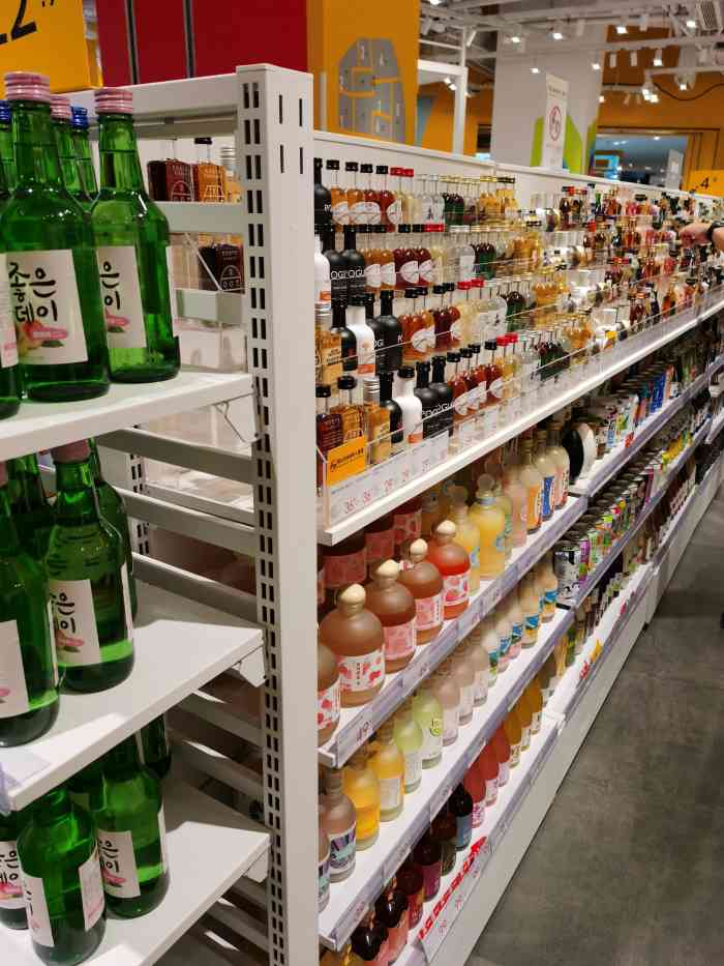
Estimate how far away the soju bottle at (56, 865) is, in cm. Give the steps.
Edge pixels: (52, 789), (77, 965)
Actual size ≈ 15.9 cm
Size in pixels = √((77 − 52)² + (965 − 789)²) = 178 px
Focal length ≈ 750 px
Distance from the camera = focal length × actual size / size in pixels = 750 × 15.9 / 178 = 67.0 cm
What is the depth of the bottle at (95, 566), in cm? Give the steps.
Edge pixels: (73, 442), (104, 690)
Actual size ≈ 21.1 cm
Size in pixels = √((104 − 73)² + (690 − 442)²) = 250 px
Distance from the camera = focal length × actual size / size in pixels = 750 × 21.1 / 250 = 63.3 cm
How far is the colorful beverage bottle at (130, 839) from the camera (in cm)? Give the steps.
Edge pixels: (122, 741), (140, 917)
Actual size ≈ 15.9 cm
Size in pixels = √((140 − 122)² + (917 − 741)²) = 177 px
Distance from the camera = focal length × actual size / size in pixels = 750 × 15.9 / 177 = 67.4 cm
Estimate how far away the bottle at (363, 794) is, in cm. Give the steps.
Edge pixels: (353, 755), (373, 843)
Actual size ≈ 13.1 cm
Size in pixels = √((373 − 353)² + (843 − 755)²) = 90 px
Distance from the camera = focal length × actual size / size in pixels = 750 × 13.1 / 90 = 109.2 cm
